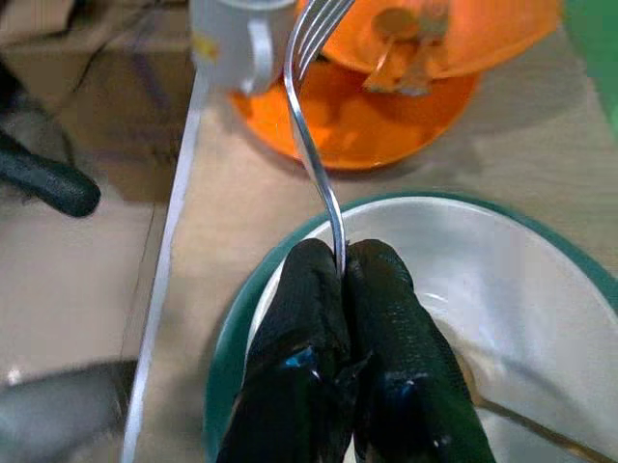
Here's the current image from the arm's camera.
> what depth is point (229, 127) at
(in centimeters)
30.5
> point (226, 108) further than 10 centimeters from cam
Yes
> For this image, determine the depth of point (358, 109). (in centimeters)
30.0
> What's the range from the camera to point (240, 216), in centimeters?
26.7
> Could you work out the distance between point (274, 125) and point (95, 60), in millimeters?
486
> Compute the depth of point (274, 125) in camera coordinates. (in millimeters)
291
